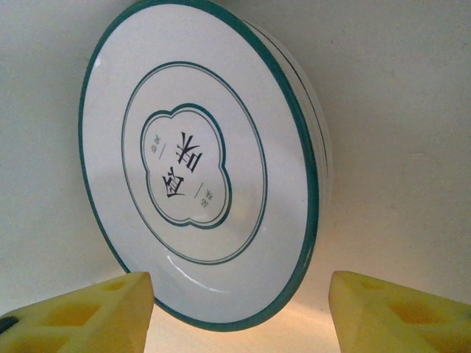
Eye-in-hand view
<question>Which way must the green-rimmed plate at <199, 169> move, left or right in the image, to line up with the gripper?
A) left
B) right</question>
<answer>B</answer>
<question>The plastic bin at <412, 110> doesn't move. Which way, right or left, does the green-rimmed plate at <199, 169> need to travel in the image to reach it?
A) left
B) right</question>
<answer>B</answer>
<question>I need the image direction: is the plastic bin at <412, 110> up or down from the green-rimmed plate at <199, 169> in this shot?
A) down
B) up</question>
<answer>B</answer>
